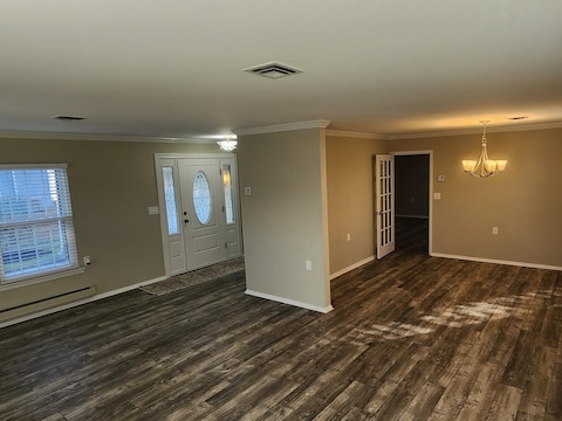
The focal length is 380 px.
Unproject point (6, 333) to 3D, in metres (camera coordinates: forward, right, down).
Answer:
(4.26, -3.24, 1.46)

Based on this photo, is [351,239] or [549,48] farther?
[351,239]

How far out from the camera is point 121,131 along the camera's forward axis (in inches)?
191

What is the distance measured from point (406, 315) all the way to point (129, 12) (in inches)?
169

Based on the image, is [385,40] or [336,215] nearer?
[385,40]

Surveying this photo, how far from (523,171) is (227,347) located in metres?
5.30

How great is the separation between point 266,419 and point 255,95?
234 centimetres

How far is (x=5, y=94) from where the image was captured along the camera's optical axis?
2273mm

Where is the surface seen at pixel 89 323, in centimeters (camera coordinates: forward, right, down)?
(451, -236, 139)

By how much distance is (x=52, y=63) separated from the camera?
1.69 m

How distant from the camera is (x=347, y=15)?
1.32 m

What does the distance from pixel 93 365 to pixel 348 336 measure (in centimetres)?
257

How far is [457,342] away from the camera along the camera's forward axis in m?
3.85

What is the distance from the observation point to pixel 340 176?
6012mm

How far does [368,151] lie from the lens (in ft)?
21.8

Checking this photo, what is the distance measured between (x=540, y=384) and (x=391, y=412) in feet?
4.26

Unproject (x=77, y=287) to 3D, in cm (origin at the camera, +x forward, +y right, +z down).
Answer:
(505, -281, 106)

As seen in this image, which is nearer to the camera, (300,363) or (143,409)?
(143,409)

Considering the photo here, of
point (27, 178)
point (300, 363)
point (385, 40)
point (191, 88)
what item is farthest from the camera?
point (27, 178)

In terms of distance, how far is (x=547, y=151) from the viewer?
233 inches

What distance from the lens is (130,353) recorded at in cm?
374

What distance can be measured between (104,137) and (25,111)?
2.34 meters

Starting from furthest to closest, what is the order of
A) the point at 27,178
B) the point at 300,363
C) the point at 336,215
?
1. the point at 336,215
2. the point at 27,178
3. the point at 300,363
